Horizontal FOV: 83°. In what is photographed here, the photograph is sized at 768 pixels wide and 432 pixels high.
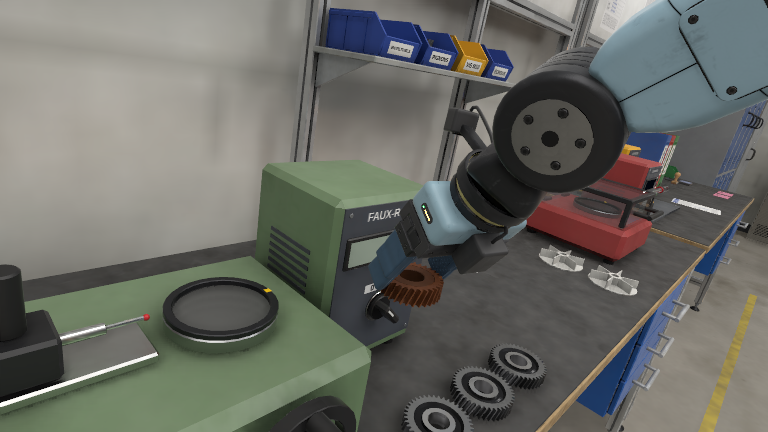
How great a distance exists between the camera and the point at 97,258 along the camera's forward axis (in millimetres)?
831

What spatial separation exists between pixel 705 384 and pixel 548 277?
192.6 centimetres

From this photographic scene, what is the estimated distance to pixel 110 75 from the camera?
74.3cm

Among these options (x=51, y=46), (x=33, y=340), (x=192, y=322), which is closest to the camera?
(x=33, y=340)

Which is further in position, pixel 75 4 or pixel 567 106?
pixel 75 4

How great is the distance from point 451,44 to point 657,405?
78.85 inches

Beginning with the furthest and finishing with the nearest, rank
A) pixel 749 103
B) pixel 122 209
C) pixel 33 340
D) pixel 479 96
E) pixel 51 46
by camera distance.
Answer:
pixel 479 96, pixel 122 209, pixel 51 46, pixel 33 340, pixel 749 103

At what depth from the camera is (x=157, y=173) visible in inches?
33.65

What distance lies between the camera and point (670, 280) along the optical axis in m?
1.145

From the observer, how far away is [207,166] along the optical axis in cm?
92.2

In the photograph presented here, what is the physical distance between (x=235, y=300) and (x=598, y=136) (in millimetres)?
367

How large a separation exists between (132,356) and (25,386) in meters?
0.069

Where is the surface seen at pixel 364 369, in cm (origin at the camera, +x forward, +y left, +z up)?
(43.6, 1.9, -15.3)

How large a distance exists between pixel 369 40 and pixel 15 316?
680mm

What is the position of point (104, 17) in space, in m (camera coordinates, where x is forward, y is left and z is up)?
(0.710, 0.454, 0.323)

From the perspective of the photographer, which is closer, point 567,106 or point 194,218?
point 567,106

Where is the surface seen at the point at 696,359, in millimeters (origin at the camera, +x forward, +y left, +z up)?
(2485, -1779, -817)

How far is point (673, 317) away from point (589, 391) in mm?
326

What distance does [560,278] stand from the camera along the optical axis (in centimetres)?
103.0

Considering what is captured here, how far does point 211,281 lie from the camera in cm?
46.8

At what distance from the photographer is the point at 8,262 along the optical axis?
0.733 m

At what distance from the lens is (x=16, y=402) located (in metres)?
0.302

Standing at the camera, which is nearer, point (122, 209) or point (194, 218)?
point (122, 209)
